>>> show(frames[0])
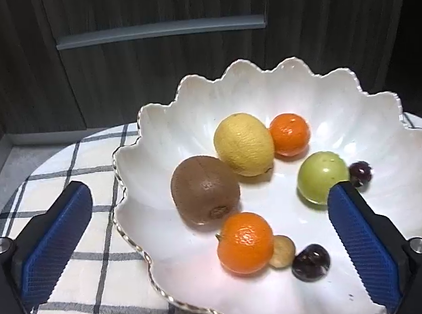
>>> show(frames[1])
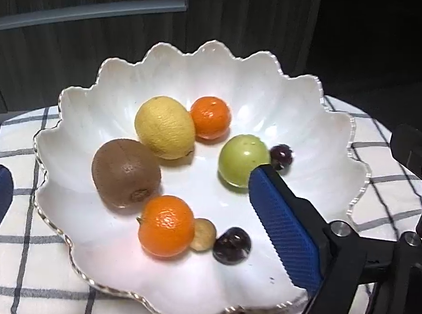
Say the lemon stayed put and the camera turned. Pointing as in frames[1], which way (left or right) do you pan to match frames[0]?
left
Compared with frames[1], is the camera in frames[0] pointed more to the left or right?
left
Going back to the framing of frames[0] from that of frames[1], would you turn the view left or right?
left
